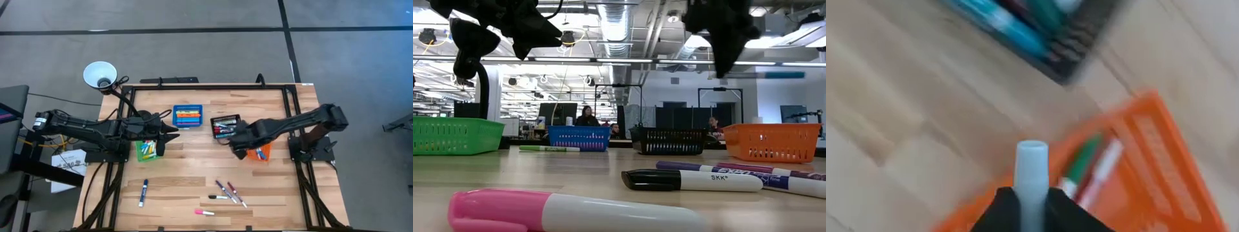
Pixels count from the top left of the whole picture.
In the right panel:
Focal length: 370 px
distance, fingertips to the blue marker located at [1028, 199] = 1.1 cm.
